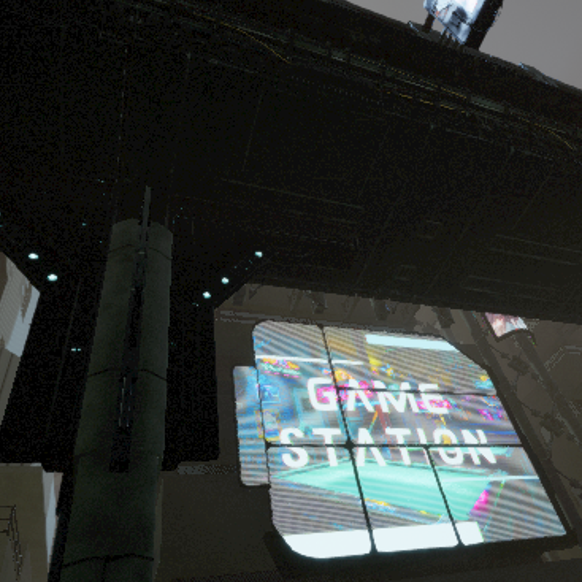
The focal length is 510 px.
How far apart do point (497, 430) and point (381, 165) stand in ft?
37.3

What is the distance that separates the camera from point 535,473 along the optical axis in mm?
15484

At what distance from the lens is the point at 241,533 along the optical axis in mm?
12163

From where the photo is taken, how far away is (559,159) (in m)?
9.69

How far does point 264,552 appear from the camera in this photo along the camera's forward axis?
476 inches

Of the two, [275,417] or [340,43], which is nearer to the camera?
[340,43]

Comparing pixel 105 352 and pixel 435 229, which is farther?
pixel 435 229

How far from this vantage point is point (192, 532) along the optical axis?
11928 mm

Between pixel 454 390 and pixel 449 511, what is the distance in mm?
4736

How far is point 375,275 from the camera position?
36.8 ft

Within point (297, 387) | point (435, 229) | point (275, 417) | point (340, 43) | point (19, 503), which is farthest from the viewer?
point (19, 503)

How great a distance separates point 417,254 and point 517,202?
2351 mm

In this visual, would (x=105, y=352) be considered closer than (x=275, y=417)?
Yes

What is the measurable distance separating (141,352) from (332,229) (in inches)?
208

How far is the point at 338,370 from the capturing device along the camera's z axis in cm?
1658

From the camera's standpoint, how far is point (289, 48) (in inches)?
319

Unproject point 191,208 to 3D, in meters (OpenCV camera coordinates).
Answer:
(-1.66, -1.41, 9.10)

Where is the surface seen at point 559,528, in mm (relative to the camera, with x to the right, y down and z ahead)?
(8080, 7152, 14141)

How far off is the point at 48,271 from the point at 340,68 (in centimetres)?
541

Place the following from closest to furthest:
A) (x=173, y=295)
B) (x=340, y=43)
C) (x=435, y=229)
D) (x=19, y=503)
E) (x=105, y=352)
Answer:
(x=105, y=352) → (x=173, y=295) → (x=340, y=43) → (x=435, y=229) → (x=19, y=503)

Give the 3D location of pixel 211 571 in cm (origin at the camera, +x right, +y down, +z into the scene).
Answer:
(-186, 682, 1237)

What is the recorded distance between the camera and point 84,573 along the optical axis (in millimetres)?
3962

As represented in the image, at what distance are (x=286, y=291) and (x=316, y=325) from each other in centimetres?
340
